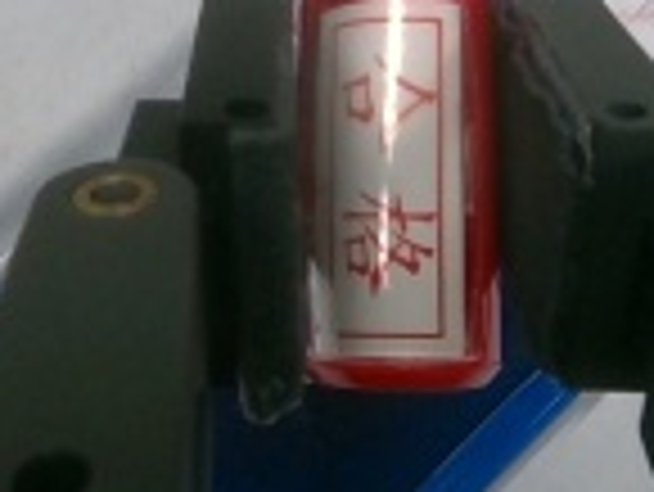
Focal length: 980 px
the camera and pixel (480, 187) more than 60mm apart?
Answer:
Yes
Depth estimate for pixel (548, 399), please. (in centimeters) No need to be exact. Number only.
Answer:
17
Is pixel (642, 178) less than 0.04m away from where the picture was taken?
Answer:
No
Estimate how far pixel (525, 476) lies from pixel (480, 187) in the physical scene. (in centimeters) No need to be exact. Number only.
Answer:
10
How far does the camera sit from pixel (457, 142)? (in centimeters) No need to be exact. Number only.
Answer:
10
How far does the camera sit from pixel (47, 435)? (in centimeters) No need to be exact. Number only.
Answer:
6
